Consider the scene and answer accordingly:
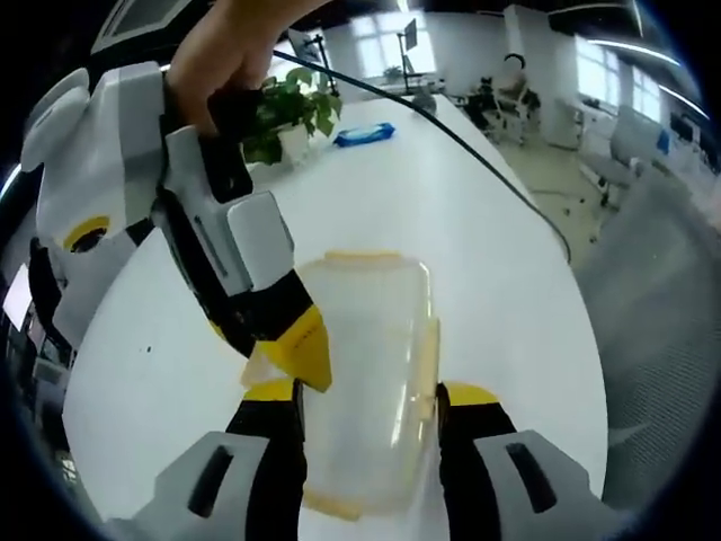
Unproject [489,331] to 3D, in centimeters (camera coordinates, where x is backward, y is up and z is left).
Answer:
(-19.4, -5.5, -11.1)

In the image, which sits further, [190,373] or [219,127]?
[190,373]

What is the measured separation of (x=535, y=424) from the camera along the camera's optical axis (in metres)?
0.125

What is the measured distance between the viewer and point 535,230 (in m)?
0.266

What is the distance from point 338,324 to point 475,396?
0.551 ft

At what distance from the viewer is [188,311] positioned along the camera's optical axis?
0.940 feet

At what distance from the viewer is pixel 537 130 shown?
7.712 feet

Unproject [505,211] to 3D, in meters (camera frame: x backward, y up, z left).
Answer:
(-0.304, 0.088, -0.202)

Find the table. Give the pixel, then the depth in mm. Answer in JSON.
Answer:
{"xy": [473, 238], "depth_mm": 278}

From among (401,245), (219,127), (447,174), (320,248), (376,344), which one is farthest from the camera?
(447,174)

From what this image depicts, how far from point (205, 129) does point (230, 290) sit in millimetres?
63

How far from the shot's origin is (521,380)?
156 mm

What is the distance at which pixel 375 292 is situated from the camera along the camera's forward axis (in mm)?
250

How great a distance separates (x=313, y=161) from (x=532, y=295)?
59.0 centimetres

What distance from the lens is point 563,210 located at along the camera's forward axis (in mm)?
1408

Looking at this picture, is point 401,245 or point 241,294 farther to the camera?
point 401,245

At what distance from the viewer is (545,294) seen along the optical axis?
0.202 m
